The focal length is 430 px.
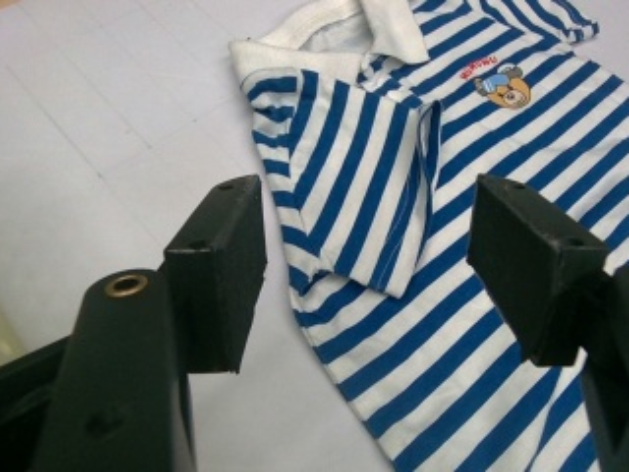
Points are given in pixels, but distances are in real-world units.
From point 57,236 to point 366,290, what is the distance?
6.11 inches

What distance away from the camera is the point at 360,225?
22.4 centimetres

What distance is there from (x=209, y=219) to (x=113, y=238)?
15.3cm

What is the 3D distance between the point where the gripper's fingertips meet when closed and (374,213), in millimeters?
123

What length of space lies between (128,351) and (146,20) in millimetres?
291

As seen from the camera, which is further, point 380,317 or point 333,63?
point 333,63

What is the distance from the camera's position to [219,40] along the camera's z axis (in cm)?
28.5

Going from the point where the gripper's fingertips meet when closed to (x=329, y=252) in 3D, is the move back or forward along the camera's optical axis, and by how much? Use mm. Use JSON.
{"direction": "forward", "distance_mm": 107}

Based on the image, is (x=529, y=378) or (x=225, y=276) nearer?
(x=225, y=276)

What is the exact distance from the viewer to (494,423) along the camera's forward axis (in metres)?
0.181

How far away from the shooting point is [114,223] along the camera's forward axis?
224mm

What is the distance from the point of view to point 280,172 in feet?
0.767

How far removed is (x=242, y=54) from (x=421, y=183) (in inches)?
5.16

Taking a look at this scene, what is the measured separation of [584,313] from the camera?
0.247 feet

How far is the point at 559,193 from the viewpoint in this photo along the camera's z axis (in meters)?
0.237

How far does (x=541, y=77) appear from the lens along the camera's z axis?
0.277m

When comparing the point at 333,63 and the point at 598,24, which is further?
the point at 598,24

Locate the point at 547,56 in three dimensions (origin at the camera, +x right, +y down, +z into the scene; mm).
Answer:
(161, -124, 282)

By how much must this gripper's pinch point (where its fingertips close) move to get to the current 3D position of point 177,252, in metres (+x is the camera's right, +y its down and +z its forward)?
(-0.037, 0.008, -0.028)

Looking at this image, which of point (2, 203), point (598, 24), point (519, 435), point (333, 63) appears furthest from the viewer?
point (598, 24)

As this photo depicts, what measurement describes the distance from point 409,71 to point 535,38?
0.101 meters

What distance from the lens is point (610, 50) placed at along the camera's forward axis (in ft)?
0.970

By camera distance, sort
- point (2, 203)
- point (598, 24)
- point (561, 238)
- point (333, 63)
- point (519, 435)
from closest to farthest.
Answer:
point (561, 238), point (519, 435), point (2, 203), point (333, 63), point (598, 24)

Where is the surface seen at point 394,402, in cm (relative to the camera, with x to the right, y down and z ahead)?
(3.5, 7.4, 18.7)

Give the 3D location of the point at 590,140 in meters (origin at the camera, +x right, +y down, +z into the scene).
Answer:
(0.174, -0.060, 0.255)

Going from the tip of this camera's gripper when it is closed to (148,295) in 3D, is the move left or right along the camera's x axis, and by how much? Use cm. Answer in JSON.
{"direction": "left", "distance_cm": 4.1}

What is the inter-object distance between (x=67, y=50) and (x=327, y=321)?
23.6cm
